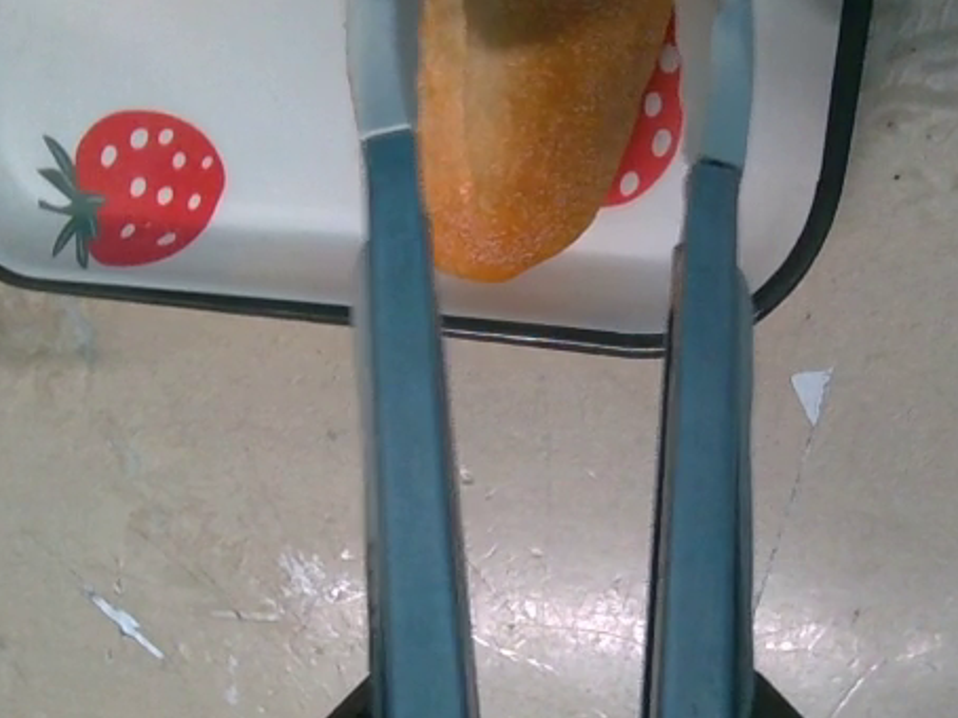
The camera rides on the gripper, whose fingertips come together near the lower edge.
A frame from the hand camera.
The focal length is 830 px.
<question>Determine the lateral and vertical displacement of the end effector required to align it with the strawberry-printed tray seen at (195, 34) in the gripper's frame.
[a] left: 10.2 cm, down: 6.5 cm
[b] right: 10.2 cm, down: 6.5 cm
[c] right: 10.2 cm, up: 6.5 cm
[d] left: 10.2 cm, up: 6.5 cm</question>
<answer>d</answer>
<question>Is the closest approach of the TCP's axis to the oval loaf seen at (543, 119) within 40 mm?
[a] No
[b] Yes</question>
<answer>a</answer>
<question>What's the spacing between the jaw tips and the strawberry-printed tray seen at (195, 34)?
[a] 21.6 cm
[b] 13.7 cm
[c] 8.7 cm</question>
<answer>a</answer>
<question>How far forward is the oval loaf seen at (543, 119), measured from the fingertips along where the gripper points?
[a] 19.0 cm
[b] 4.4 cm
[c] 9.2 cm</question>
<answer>c</answer>
